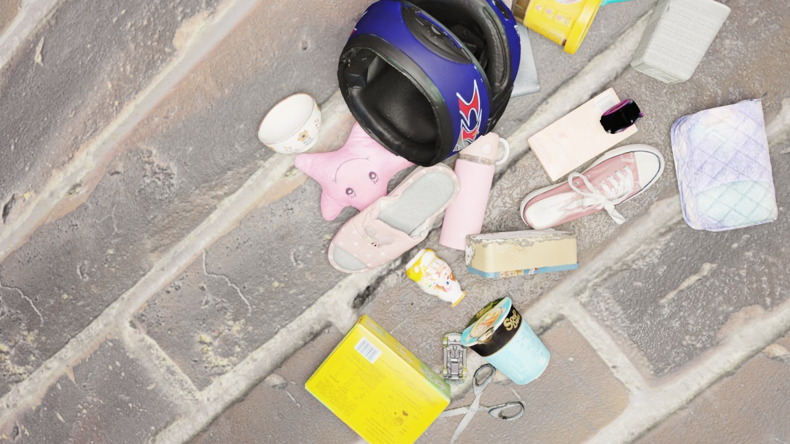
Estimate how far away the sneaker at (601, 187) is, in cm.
89.8
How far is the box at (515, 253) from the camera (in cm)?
91.0
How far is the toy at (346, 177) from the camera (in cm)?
95.9
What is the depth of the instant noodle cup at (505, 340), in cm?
94.8
